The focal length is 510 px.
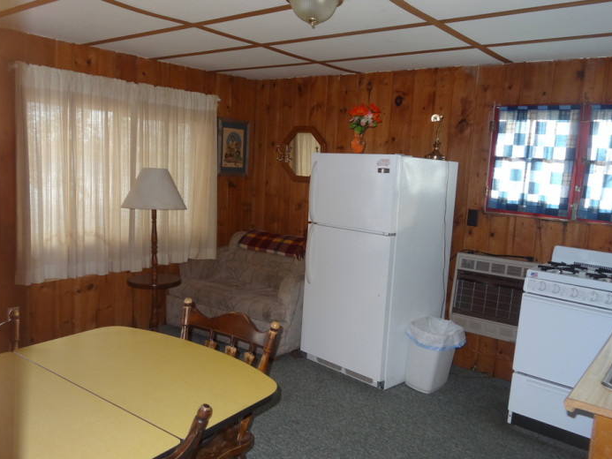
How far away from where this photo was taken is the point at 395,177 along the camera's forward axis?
10.9 feet

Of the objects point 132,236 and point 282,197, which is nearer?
point 132,236

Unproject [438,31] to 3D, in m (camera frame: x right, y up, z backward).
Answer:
(0.76, 1.14, -2.90)

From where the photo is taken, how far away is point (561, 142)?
347 centimetres

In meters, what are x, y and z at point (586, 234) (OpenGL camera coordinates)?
(1.89, -0.03, -3.38)

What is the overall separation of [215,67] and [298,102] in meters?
0.86

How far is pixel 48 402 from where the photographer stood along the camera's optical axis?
5.24 feet

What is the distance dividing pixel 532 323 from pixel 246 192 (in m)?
3.12

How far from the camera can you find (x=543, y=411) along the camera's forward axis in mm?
2947

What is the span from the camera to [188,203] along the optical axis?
4528 millimetres

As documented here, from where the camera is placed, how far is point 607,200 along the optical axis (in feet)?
10.8

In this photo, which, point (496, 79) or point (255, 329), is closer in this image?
point (255, 329)

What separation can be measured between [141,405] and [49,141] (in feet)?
8.63

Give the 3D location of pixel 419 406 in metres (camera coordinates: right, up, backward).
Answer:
(0.74, -1.15, -3.29)

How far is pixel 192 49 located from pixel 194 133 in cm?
89

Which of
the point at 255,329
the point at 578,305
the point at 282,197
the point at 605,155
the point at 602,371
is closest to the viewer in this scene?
the point at 602,371

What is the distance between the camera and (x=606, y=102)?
10.7 feet

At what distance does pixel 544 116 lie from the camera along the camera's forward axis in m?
3.51

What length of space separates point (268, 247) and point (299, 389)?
1543 millimetres

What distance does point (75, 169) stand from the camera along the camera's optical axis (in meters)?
3.74

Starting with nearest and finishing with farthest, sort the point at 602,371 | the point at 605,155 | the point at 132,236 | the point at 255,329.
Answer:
the point at 602,371
the point at 255,329
the point at 605,155
the point at 132,236

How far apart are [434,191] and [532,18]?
1.37 metres
